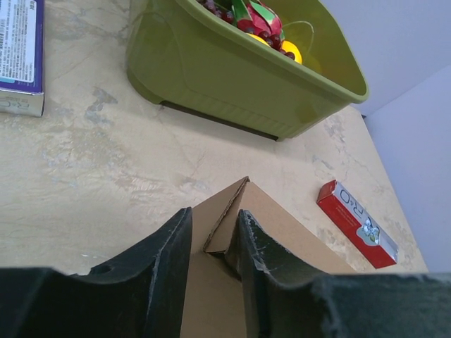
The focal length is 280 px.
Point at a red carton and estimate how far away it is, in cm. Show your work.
Position in the image: (339, 204)
Edges: (323, 187), (393, 264)
Span in the image = sqrt((393 - 323)^2 + (264 - 187)^2) = 104 px
True span ≈ 19.3 cm
Distance from the camera = focal length * true span / span in the image = 280 * 19.3 / 104 = 52.0 cm
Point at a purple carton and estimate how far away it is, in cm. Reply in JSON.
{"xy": [21, 15], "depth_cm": 29.4}
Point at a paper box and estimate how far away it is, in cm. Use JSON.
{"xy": [213, 313], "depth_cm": 16.3}
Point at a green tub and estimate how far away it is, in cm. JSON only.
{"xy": [190, 60], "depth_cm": 32.0}
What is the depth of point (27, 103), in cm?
27.2
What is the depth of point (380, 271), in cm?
53.7
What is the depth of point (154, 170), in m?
0.35
